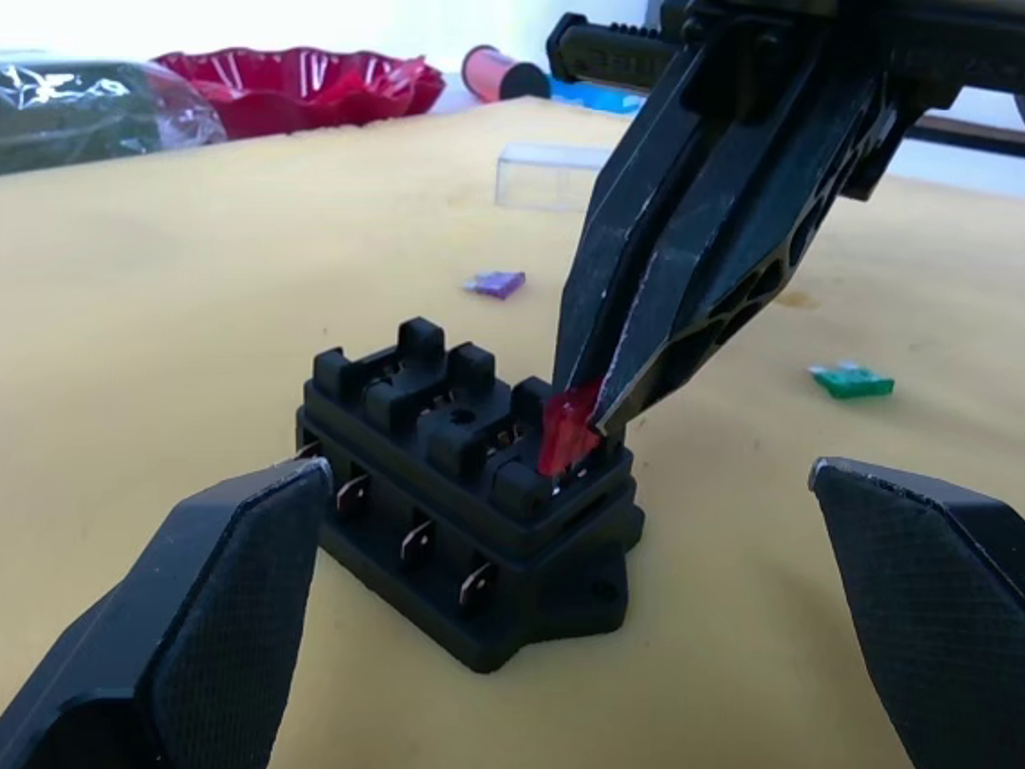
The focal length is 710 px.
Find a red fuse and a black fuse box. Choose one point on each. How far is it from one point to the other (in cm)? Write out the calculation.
Red fuse: pixel (571, 437), depth: about 12.4 cm
Black fuse box: pixel (498, 555), depth: about 12.3 cm
Offset in the image plane: about 2.4 cm
Depth offset = 12.4 - 12.3 = 0.1 cm
Total distance = sqrt(offset in the image plane^2 + depth offset^2) = sqrt(2.4^2 + 0.1^2) = 2.4 cm
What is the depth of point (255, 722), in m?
0.07
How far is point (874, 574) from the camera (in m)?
0.09
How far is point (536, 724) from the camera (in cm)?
11.4
